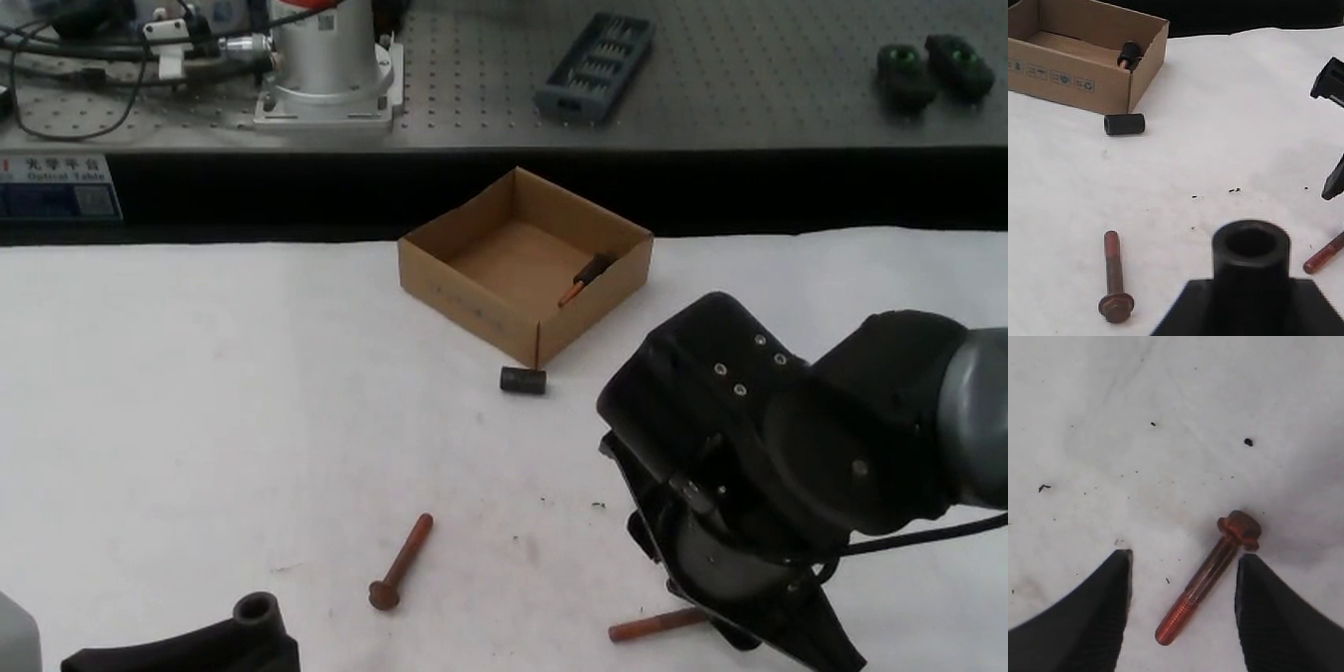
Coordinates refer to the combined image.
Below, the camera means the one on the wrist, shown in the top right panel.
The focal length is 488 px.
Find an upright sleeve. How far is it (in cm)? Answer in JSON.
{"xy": [1252, 263], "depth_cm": 10.2}
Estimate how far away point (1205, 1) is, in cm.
67.7
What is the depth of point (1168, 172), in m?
0.40
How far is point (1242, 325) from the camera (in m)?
0.11
